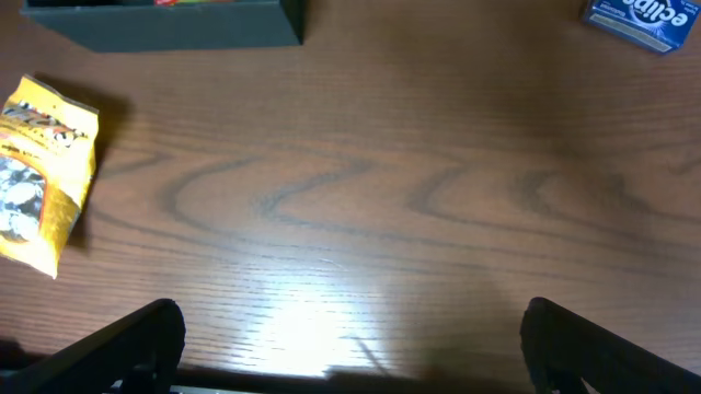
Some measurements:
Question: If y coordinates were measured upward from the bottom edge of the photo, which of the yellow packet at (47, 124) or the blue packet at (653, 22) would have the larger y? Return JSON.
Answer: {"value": "the blue packet"}

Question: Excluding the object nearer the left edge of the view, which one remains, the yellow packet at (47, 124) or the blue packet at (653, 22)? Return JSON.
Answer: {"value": "the blue packet"}

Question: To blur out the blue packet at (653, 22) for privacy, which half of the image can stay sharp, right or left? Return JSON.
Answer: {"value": "left"}

